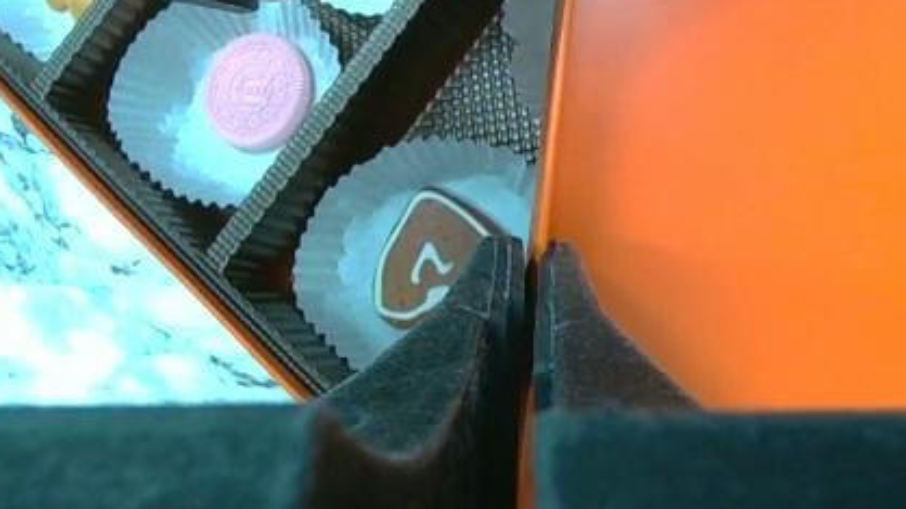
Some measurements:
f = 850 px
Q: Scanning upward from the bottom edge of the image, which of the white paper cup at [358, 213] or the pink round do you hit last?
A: the pink round
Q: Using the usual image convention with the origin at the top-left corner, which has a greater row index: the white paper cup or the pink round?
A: the white paper cup
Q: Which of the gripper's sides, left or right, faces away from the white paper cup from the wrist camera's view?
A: right
